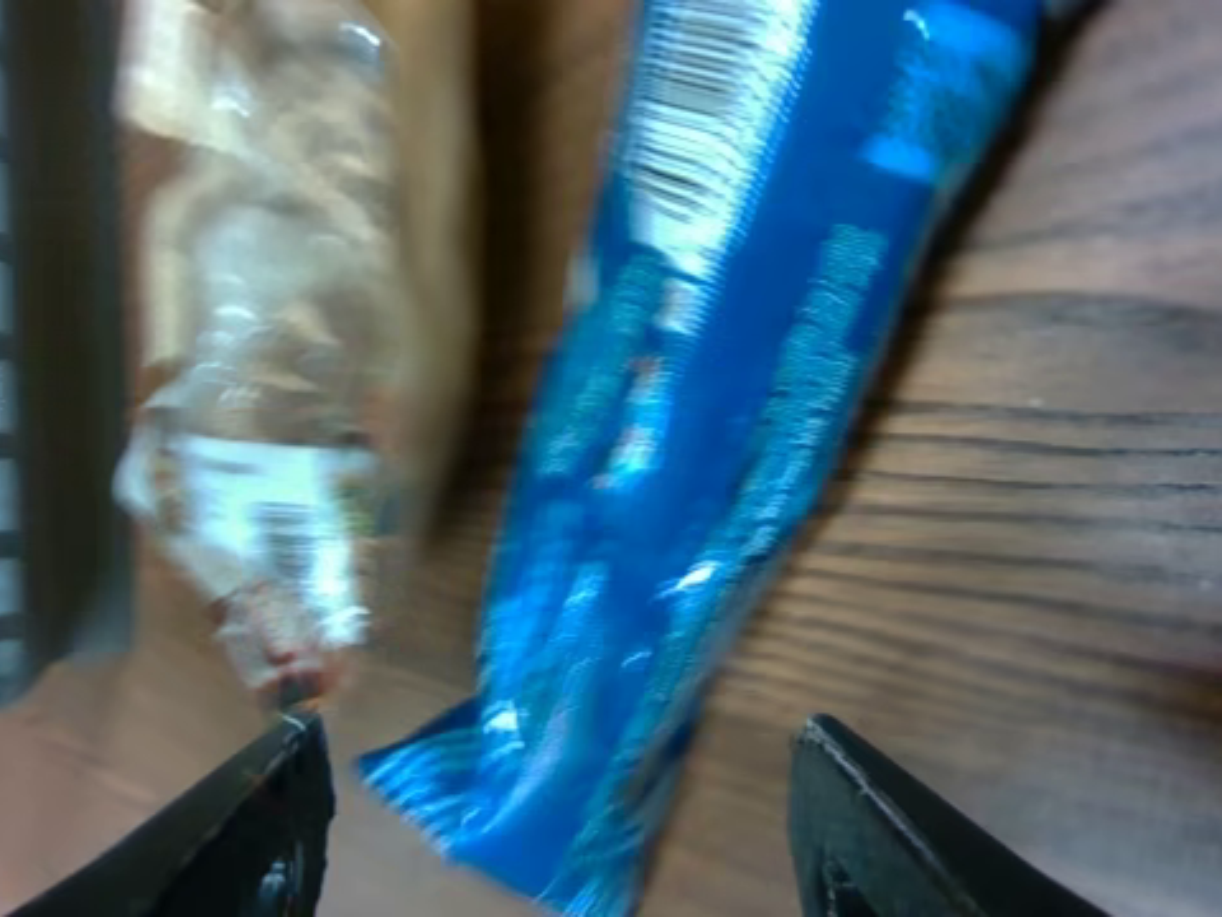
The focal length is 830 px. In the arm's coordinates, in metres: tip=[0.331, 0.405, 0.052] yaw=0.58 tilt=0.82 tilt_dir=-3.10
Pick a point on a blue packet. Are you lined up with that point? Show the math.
Blue packet: pixel (813, 113)
Going straight down, the gripper lands at: (794, 654)
Offset right in the picture ≈ 0.021 m
Offset up in the picture ≈ 0.072 m
Picture right, in the arm's axes = (cos(yaw), sin(yaw)) = (cos(0.58), sin(0.58)) = (0.836, 0.548)
Picture up, in the arm's axes = (-sin(yaw), cos(yaw)) = (-0.548, 0.836)
Move = offset right × picture right + offset up × picture up = 0.021 × (0.836, 0.548) + 0.072 × (-0.548, 0.836) = (-0.022, 0.072) m
Target = tip + move = (0.331, 0.405) + (-0.022, 0.072) = (0.309, 0.477) m
Length of the move = √((-0.022)² + 0.072²) = 0.075 m
Lined up (within 0.02 m)? 0.075 ≥ 0.02, so no
